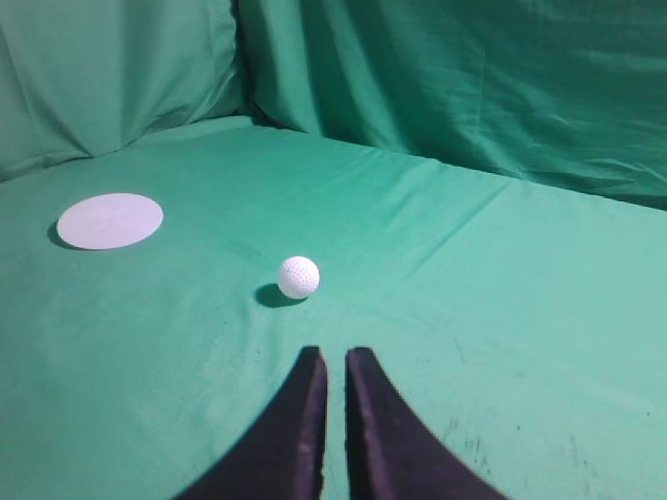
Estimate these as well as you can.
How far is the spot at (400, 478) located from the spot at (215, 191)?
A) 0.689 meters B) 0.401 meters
A
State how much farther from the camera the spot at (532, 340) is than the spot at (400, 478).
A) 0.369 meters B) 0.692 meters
A
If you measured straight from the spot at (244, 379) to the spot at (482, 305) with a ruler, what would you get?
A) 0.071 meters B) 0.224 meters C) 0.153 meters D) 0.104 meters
B
